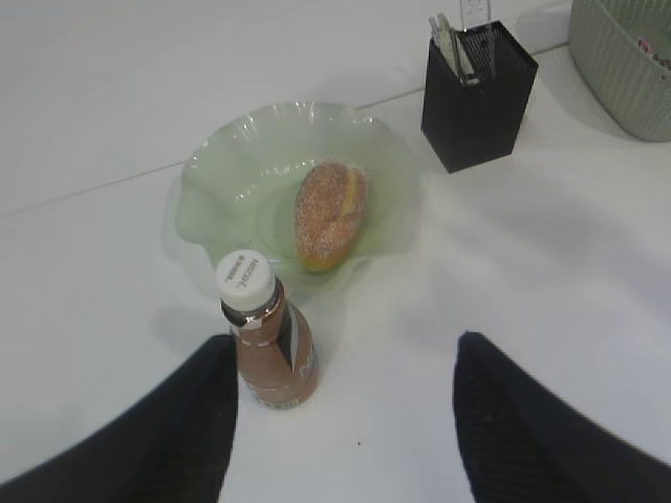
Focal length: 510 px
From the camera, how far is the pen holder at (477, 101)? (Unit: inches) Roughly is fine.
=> ~18in.
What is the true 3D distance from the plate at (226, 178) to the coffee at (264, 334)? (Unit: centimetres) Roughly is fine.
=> ~23cm.
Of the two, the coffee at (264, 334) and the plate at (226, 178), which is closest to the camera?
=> The coffee.
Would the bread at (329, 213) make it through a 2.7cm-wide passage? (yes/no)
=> No.
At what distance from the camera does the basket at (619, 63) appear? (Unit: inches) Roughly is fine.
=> ~20in.
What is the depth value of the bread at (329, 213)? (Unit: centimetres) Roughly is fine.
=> ~43cm.
